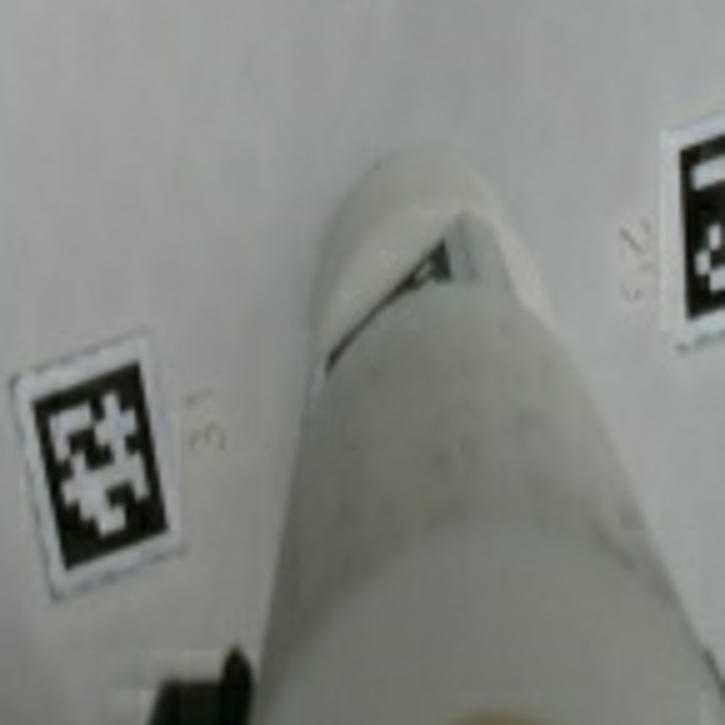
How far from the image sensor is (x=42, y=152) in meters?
0.148

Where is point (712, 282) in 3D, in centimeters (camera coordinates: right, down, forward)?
(7.1, -0.9, 15.5)

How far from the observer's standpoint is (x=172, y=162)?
0.487 ft

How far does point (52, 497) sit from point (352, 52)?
0.247 feet

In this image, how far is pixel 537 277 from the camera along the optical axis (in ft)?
0.505

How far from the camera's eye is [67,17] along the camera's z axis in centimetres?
14.4

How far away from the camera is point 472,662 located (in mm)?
64

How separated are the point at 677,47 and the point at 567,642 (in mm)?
106

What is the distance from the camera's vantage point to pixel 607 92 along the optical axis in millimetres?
148

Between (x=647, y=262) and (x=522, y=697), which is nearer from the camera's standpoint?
(x=522, y=697)

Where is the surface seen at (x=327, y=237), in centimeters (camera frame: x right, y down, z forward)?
(-0.7, -1.3, 15.1)

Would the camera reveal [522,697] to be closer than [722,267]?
Yes

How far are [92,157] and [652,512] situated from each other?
0.118 metres

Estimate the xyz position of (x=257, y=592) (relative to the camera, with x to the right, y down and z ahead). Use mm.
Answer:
(-21, 26, 163)

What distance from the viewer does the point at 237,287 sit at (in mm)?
153

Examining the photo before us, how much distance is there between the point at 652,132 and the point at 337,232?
0.062 metres

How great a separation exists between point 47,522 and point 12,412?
1.4 cm

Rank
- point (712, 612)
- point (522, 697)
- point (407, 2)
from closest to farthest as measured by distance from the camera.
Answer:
point (522, 697) → point (407, 2) → point (712, 612)

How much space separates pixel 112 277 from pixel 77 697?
0.050 meters

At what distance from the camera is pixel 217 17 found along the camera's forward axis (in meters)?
0.144

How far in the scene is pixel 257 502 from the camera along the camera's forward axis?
160 mm

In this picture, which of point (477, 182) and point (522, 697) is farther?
point (477, 182)

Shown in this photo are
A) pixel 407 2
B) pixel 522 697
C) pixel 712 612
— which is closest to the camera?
pixel 522 697
